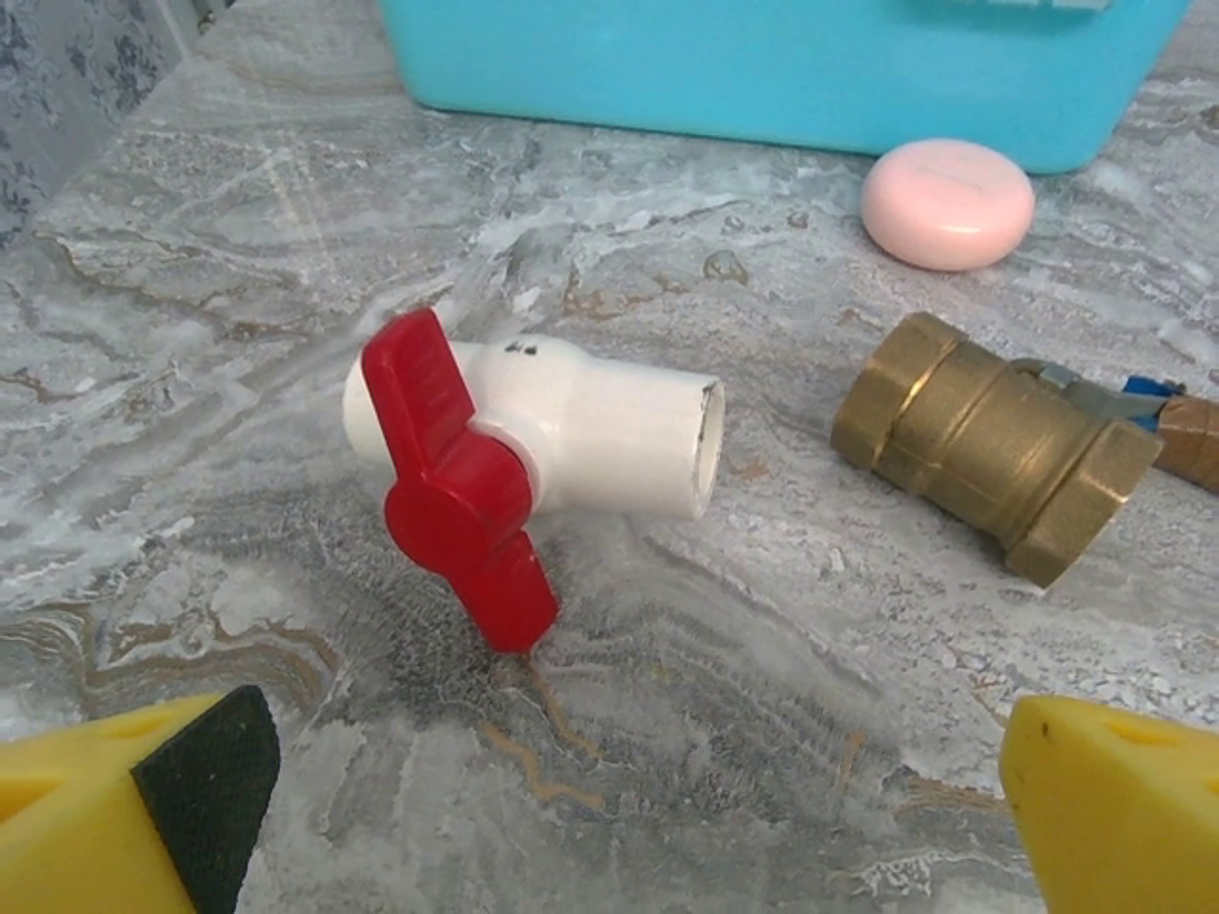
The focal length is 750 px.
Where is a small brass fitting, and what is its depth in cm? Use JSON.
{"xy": [962, 429], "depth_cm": 15.1}
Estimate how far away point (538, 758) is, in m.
0.14
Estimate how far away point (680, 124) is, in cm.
26.4
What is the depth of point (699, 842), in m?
0.14
